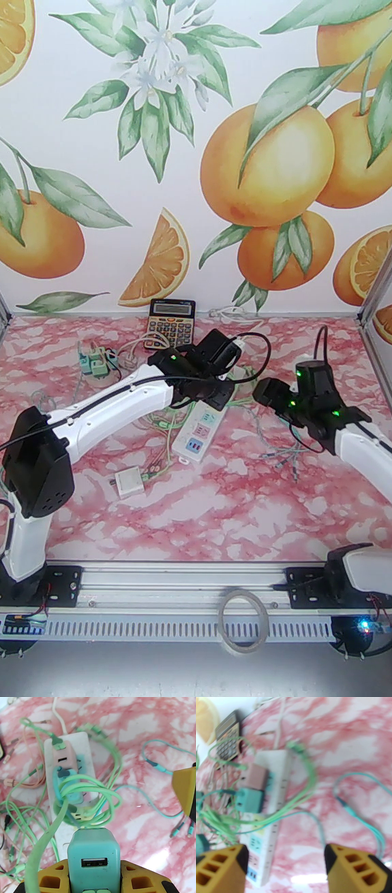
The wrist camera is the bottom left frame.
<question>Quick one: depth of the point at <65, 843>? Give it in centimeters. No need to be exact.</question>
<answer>Approx. 22 cm</answer>
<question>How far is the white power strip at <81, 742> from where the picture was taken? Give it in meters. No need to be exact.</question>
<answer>Approx. 0.24 m</answer>
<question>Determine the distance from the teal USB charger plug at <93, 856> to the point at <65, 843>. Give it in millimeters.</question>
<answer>Approx. 163 mm</answer>
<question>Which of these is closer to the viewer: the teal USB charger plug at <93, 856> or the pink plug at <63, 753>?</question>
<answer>The teal USB charger plug</answer>
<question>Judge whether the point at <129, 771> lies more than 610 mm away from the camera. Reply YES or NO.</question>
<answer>NO</answer>
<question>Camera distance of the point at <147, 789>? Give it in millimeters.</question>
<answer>Approx. 260 mm</answer>
